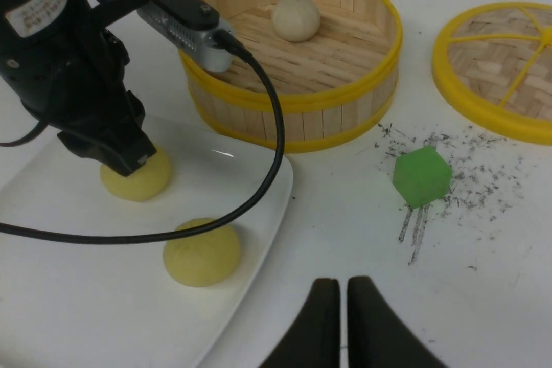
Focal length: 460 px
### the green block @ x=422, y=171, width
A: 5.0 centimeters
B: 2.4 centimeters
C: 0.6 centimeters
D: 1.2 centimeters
A

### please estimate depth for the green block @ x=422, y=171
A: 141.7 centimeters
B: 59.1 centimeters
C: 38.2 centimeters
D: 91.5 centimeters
C

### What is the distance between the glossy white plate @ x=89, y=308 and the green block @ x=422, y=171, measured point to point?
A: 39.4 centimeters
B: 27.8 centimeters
B

